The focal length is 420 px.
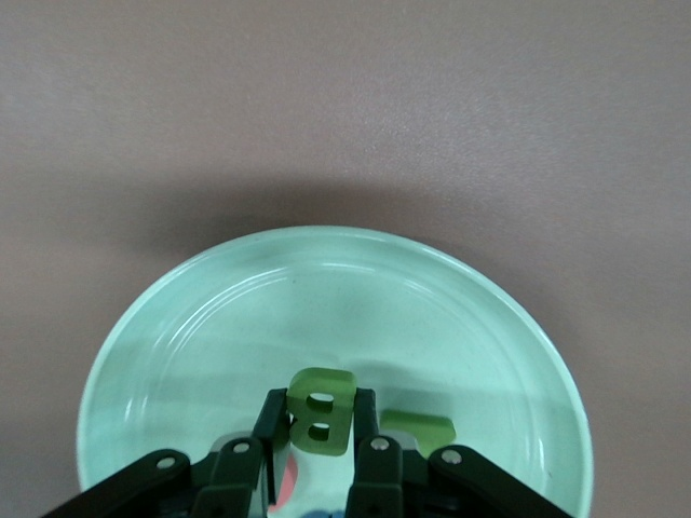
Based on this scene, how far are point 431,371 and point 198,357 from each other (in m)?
0.099

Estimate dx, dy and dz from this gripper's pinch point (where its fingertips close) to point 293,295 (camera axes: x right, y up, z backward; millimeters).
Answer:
(-11, 46, -6)

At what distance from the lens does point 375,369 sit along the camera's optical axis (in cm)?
17.5

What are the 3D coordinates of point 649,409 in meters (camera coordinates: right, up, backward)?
(0.126, -0.062, -0.173)

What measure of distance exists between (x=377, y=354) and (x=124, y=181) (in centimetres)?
12.6

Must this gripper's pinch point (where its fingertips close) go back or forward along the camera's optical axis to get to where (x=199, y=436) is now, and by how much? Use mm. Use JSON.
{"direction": "forward", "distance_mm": 21}

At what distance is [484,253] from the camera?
0.545ft

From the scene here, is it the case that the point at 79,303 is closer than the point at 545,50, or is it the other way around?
the point at 545,50

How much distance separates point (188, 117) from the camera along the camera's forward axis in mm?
163

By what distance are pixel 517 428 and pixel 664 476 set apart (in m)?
0.070

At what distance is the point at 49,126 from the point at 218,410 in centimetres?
13.7

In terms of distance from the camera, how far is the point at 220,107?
6.38 inches

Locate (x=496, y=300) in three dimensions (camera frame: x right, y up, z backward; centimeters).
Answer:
(5.2, -1.4, -14.6)

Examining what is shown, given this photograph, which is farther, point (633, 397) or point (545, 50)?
point (633, 397)

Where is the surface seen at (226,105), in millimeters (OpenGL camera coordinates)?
(-47, 61, -162)

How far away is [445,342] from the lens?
16.9 cm

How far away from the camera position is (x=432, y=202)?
0.537ft

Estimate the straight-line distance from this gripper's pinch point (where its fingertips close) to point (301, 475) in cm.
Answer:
4.3

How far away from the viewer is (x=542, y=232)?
0.535 feet

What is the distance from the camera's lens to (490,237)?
16.5 centimetres

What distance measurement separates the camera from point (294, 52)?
157 mm

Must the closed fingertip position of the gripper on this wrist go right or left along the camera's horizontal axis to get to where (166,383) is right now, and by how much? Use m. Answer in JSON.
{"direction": "left", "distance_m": 0.067}

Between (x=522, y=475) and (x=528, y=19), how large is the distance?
0.585ft

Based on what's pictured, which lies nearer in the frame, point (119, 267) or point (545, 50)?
point (545, 50)

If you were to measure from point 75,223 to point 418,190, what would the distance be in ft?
0.469
